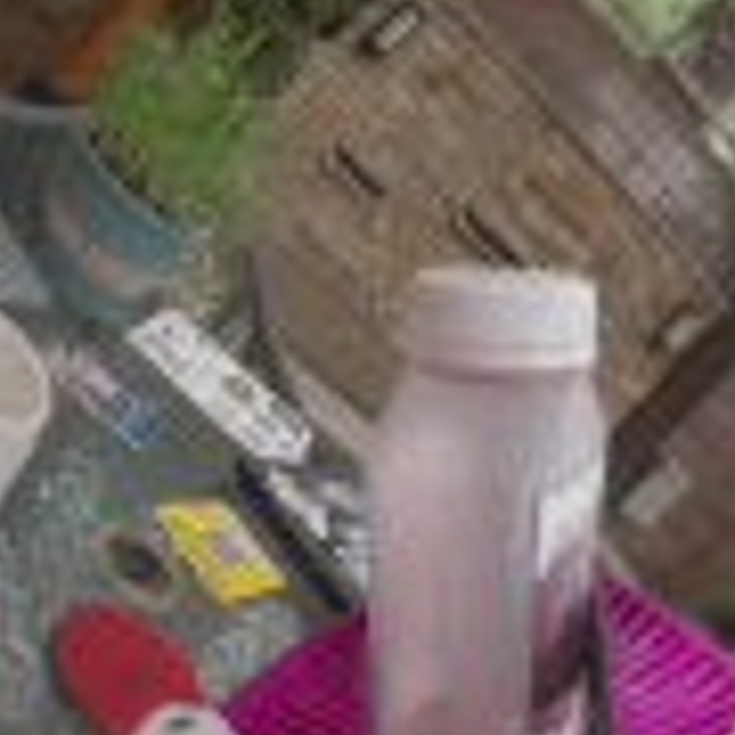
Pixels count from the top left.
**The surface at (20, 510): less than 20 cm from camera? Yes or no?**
no

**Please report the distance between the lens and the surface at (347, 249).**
342 cm

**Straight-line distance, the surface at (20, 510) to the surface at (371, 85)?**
313 cm

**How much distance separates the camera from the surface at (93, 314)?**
61 cm

